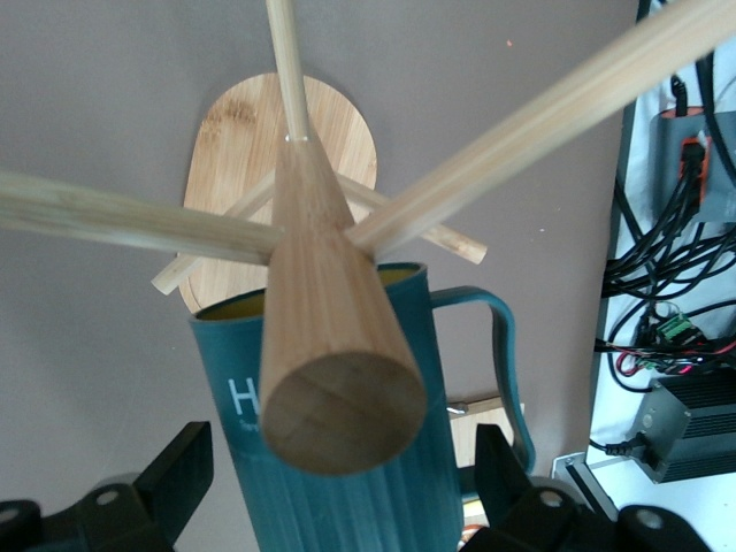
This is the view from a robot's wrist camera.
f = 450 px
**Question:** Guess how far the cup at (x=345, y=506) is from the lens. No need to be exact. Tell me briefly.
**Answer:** Estimated at 13 centimetres.

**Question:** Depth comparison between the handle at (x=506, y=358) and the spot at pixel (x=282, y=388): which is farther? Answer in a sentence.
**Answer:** The handle at (x=506, y=358) is further.

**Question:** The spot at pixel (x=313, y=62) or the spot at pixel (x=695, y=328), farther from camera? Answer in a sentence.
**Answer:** My answer is the spot at pixel (x=695, y=328).

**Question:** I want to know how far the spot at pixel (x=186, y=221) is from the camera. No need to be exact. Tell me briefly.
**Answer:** About 9 centimetres.

